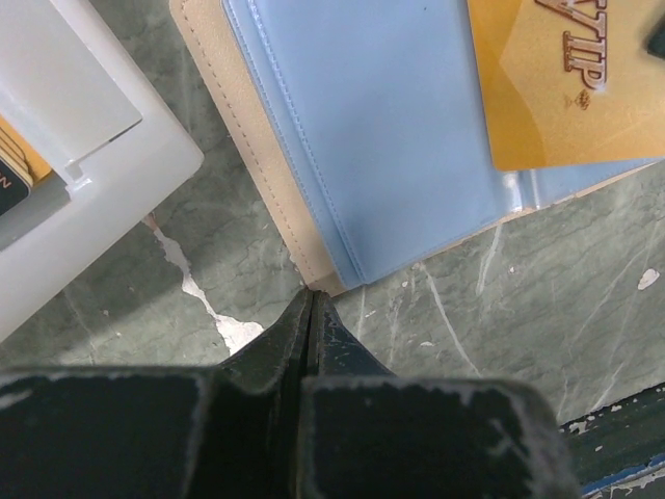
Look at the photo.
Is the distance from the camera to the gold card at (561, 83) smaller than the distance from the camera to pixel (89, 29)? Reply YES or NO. NO.
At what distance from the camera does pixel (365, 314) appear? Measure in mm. 160
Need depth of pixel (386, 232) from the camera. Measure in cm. 13.3
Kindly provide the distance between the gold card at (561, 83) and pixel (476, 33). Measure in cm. 2.8
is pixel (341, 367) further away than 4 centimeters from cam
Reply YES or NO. YES.
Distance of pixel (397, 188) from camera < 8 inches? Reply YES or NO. YES.
